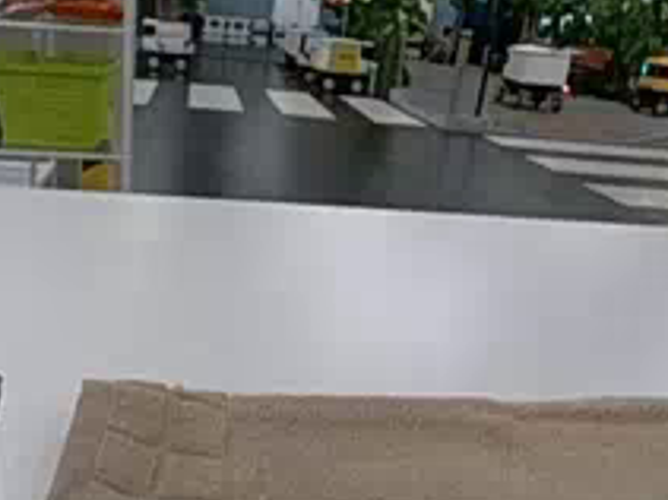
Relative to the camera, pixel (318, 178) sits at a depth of 429.4cm.
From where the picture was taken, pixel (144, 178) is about 384.7cm away.
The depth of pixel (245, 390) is 37.0cm.
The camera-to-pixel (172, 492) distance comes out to 27.0cm.
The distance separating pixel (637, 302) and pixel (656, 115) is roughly 721.7cm.
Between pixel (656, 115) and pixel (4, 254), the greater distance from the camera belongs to pixel (656, 115).
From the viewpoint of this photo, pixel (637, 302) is 58.9cm away.
